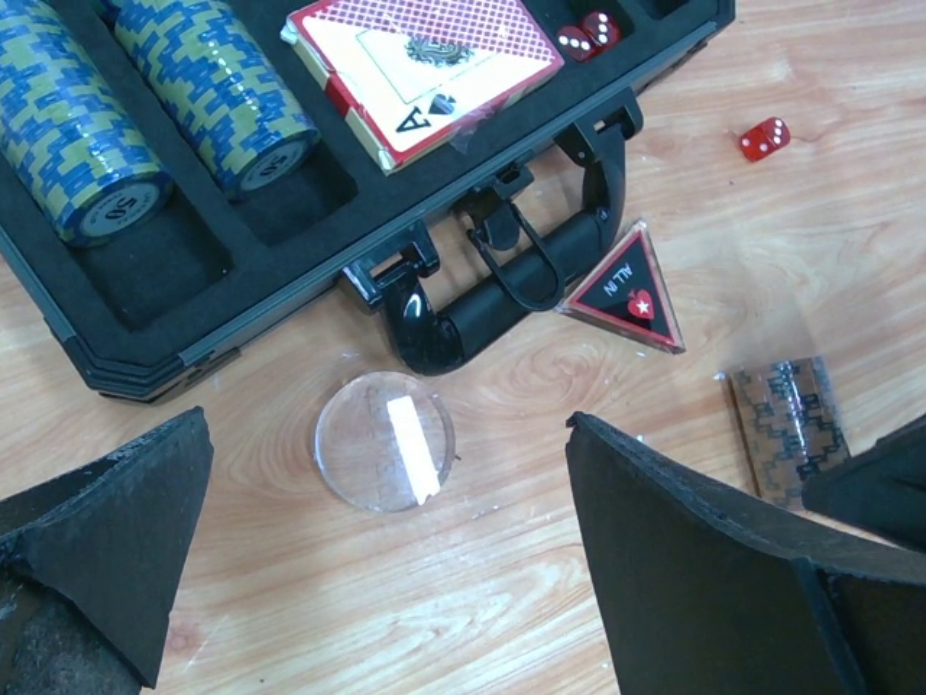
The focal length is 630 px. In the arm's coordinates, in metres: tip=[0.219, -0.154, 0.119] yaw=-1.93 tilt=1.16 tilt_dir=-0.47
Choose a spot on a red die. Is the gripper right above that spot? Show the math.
Red die: pixel (769, 136)
Where the gripper would land: (322, 461)
Gap right in the picture ≈ 0.233 m
Gap up in the picture ≈ 0.178 m
Picture right, in the arm's axes = (cos(yaw), sin(yaw)) = (cos(-1.93), sin(-1.93)) = (-0.352, -0.936)
Picture up, in the arm's axes = (-sin(yaw), cos(yaw)) = (0.936, -0.352)
Move = gap right × picture right + gap up × picture up = 0.233 × (-0.352, -0.936) + 0.178 × (0.936, -0.352) = (0.085, -0.281) m
Goal = tip + move = (0.219, -0.154) + (0.085, -0.281) = (0.304, -0.435) m
Length of the move = √(0.085² + (-0.281)²) = 0.294 m
Lined up (within 0.02 m)? 0.294 ≥ 0.02, so no
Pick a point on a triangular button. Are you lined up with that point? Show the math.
Triangular button: pixel (619, 297)
Where the gripper would land: (322, 461)
Gap right in the picture ≈ 0.139 m
Gap up in the picture ≈ 0.081 m
Picture right, in the arm's axes = (cos(yaw), sin(yaw)) = (cos(-1.93), sin(-1.93)) = (-0.352, -0.936)
Picture up, in the arm's axes = (-sin(yaw), cos(yaw)) = (0.936, -0.352)
Move = gap right × picture right + gap up × picture up = 0.139 × (-0.352, -0.936) + 0.081 × (0.936, -0.352) = (0.027, -0.159) m
Goal = tip + move = (0.219, -0.154) + (0.027, -0.159) = (0.246, -0.313) m
Length of the move = √(0.027² + (-0.159)²) = 0.161 m
Lined up (within 0.02 m)? 0.161 ≥ 0.02, so no
